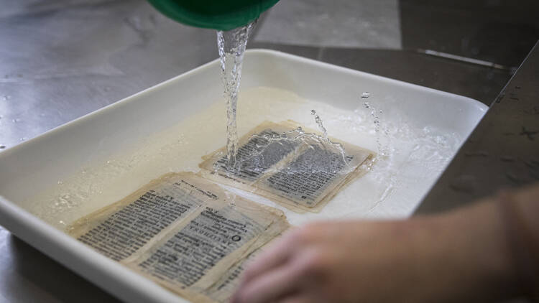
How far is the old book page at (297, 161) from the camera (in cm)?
62.0
